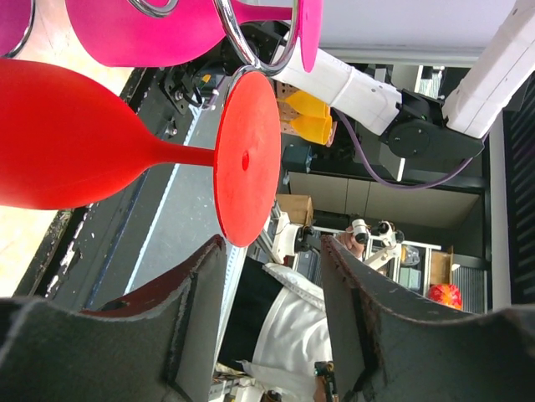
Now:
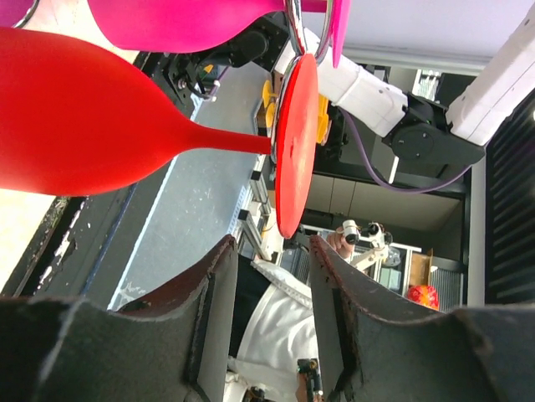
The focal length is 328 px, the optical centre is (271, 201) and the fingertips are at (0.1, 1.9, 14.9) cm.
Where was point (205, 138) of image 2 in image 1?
[167, 153]
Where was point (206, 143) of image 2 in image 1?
[169, 157]
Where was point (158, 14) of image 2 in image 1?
[136, 33]
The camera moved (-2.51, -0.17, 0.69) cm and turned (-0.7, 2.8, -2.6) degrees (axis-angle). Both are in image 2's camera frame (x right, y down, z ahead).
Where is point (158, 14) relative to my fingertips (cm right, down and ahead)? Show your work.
Same point in image 1: (136, 33)
Lens distortion: small
Without the rotation = (136, 33) rotated by (0.7, -2.8, 2.6) degrees = (124, 18)
Shift in x = 124 - 158 = -34 px
Pixels from centre = 124 - 271 = -147 px
Depth = (focal length * move right - pixels from centre * move ahead) / shift = (328 * (-2.51) - (-147) * 0.69) / (-34) = (-823.28 - (-101.43)) / (-34) = -721.85 / (-34) = 21.2 cm
Right of the camera = (x - centre x) * depth / focal length = (158 - 271) * 21.2 / 328 = -7.3 cm
Down from the camera = (y - centre y) * depth / focal length = (14 - 201) * 21.2 / 328 = -12.1 cm
Offset = (right, down, depth) - fingertips = (-7.3, -12.1, 21.2) - (0.1, 1.9, 14.9) = (-7.4, -14.0, 6.3) cm
Between the fingers? no
